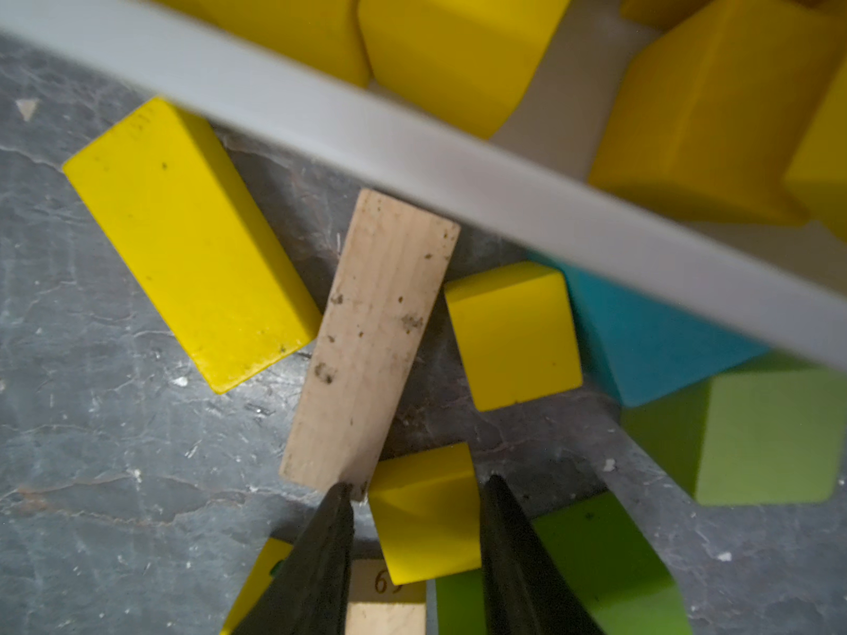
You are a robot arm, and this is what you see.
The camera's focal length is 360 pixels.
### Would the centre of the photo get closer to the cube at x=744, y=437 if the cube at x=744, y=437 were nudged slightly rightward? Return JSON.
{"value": "no"}

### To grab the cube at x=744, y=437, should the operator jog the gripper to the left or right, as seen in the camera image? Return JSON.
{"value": "right"}

